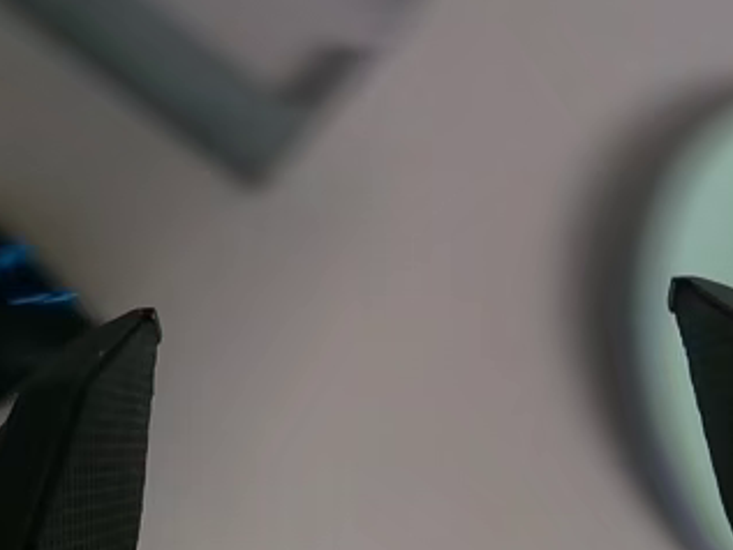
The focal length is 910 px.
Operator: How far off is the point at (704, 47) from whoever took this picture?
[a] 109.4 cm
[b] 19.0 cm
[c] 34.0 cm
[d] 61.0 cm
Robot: [c] 34.0 cm
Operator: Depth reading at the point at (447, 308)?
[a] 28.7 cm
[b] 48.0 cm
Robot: [a] 28.7 cm
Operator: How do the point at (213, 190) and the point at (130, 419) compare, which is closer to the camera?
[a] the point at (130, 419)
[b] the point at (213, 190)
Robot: [a] the point at (130, 419)
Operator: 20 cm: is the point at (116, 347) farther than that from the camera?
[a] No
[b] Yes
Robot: [a] No
